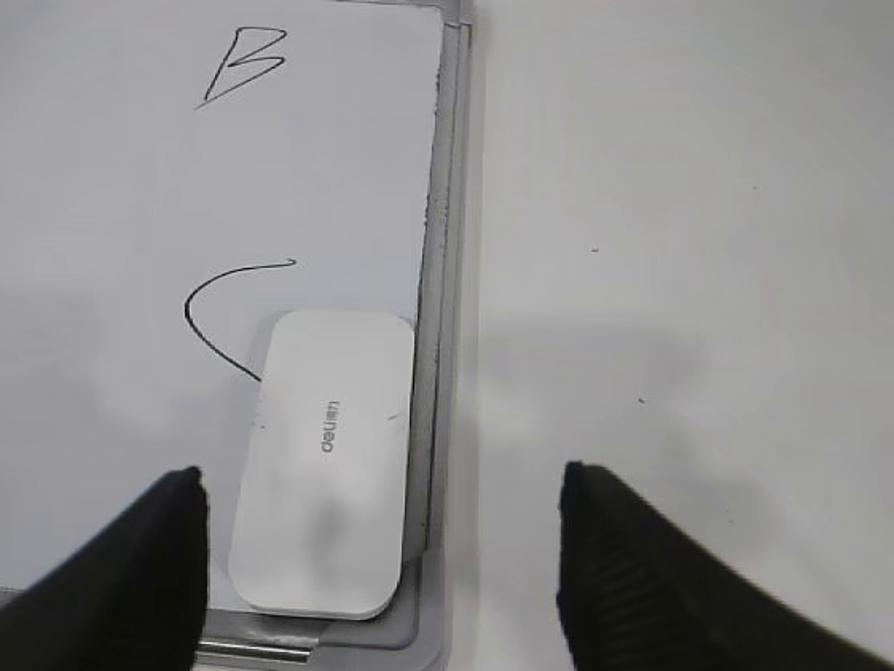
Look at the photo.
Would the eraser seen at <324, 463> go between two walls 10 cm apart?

Yes.

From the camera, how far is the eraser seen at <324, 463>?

29.4 cm.

